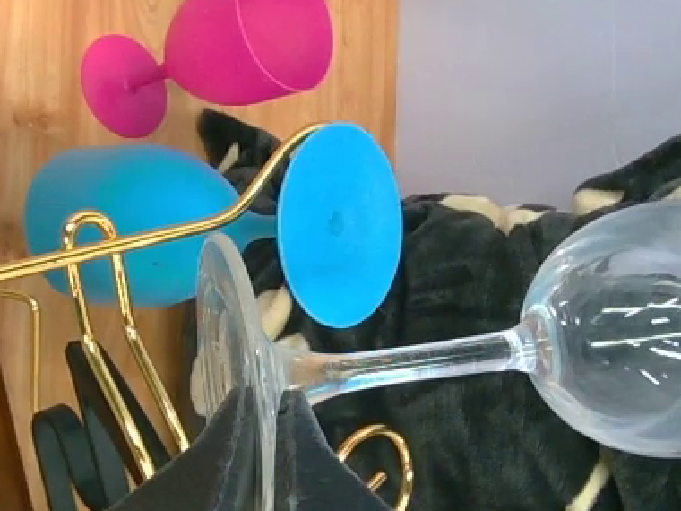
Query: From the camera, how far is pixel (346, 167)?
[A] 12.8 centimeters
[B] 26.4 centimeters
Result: [B] 26.4 centimeters
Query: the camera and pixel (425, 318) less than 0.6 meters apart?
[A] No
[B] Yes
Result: [B] Yes
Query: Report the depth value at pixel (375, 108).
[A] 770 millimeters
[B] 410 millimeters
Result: [A] 770 millimeters
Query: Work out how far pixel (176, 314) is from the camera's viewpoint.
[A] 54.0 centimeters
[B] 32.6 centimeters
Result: [A] 54.0 centimeters
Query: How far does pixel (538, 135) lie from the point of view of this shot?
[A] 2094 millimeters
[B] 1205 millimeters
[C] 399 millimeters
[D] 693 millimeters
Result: [D] 693 millimeters
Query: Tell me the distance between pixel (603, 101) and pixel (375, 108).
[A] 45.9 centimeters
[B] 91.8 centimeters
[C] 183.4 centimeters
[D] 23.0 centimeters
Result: [D] 23.0 centimeters
